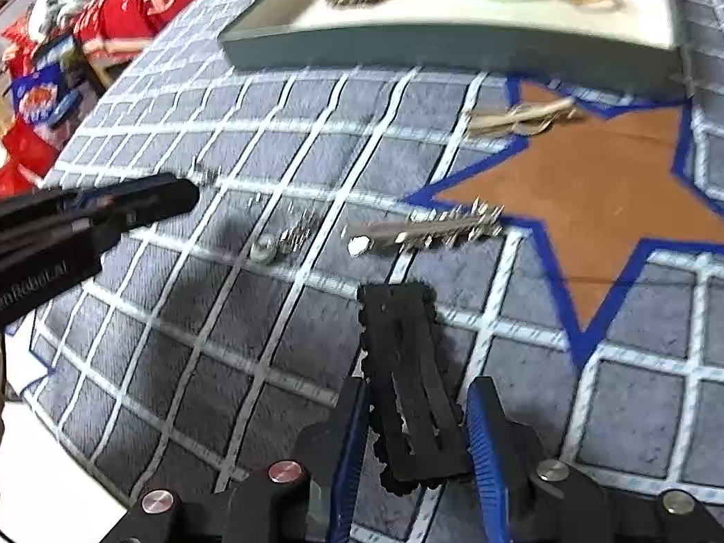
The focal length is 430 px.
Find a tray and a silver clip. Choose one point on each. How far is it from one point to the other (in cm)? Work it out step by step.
Tray: pixel (622, 46), depth ≈ 16.3 cm
Silver clip: pixel (479, 222), depth ≈ 16.9 cm
Offset in the image plane ≈ 11.4 cm
Depth offset = 16.9 - 16.3 = 0.6 cm
Total distance = sqrt(offset in the image plane^2 + depth offset^2) = sqrt(11.4^2 + 0.6^2) = 11.4 cm
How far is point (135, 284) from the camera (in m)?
0.203
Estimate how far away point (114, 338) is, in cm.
19.0
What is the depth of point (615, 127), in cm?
18.0
